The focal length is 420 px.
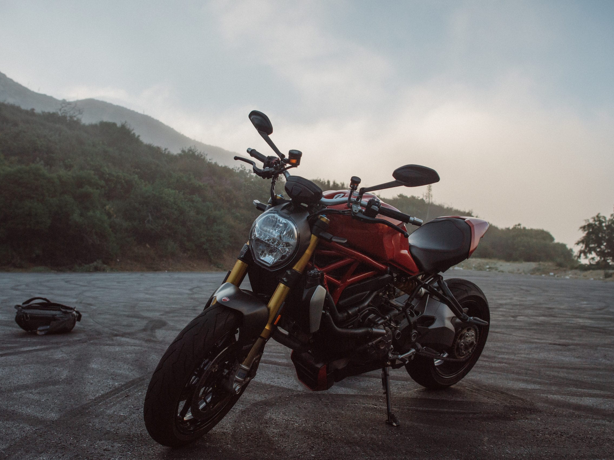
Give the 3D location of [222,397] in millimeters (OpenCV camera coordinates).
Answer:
(-472, 937, 2334)

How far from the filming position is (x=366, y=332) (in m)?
2.57

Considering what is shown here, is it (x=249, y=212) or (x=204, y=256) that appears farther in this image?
(x=249, y=212)

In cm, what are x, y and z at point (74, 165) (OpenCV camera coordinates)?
(-1210, -334, 2155)

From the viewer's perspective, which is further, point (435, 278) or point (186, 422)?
point (435, 278)

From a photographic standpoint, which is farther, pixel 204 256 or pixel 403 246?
pixel 204 256

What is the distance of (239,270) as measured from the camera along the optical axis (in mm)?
2405

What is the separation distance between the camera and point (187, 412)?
223 centimetres

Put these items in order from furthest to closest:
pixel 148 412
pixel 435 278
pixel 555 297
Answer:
pixel 555 297
pixel 435 278
pixel 148 412

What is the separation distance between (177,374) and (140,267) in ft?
55.1

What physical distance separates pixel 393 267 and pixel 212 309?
128 centimetres

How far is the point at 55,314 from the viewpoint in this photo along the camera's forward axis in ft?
15.2

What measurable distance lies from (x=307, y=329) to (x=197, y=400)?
0.69 m

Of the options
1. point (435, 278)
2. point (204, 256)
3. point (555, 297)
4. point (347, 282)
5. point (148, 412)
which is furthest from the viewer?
point (204, 256)

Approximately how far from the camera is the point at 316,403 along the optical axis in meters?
2.98

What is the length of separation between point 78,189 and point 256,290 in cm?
1756

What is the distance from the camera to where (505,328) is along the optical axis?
624cm

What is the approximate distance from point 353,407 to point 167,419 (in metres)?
1.42

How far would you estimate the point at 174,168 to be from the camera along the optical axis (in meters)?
29.1

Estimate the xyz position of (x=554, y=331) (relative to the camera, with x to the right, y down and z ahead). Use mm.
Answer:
(3535, 1457, 6055)

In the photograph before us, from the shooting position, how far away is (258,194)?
29778 mm

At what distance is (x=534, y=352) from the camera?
15.6 feet

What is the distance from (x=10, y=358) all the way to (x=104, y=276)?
9024mm
